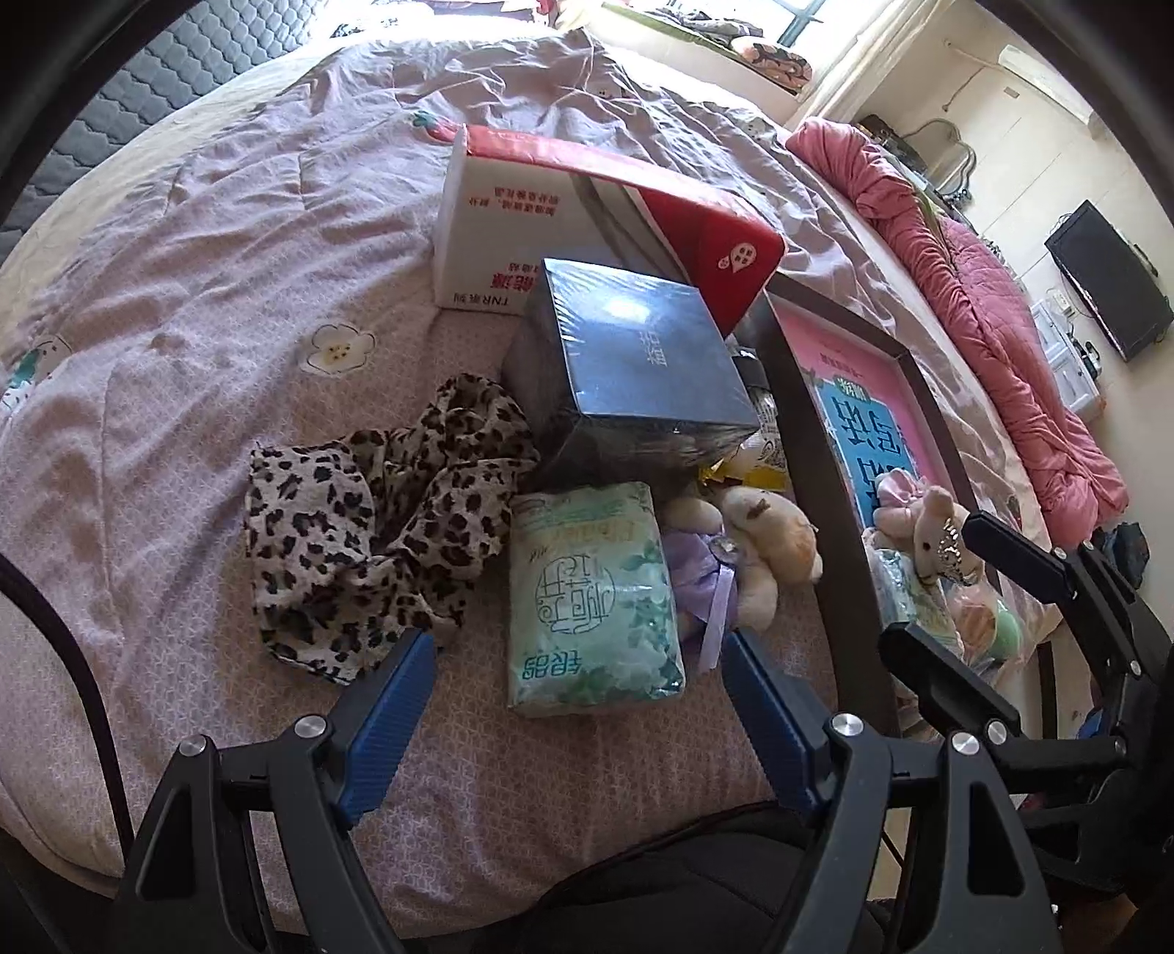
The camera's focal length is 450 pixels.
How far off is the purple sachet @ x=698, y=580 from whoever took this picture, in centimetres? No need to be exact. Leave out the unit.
16

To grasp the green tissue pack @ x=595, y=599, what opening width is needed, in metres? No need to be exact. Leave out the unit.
0.05

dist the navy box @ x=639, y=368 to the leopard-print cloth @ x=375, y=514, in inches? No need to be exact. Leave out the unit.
4

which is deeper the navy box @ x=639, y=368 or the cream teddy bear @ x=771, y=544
cream teddy bear

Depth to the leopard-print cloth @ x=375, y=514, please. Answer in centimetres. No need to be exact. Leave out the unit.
14

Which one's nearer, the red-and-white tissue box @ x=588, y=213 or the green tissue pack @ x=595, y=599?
green tissue pack

